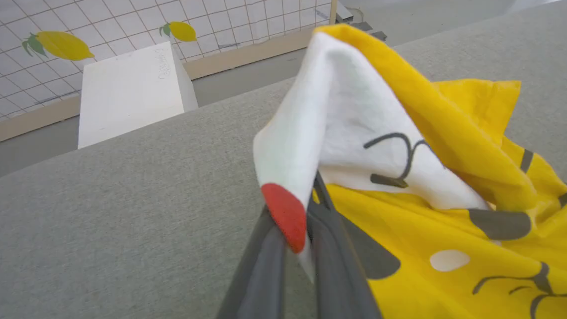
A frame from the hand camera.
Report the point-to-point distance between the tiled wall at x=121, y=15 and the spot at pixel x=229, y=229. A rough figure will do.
60cm
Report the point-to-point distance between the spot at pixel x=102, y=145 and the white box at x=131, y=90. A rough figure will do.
38cm
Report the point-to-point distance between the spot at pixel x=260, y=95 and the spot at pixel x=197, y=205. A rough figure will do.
12cm
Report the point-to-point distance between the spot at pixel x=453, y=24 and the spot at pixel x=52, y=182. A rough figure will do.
110cm
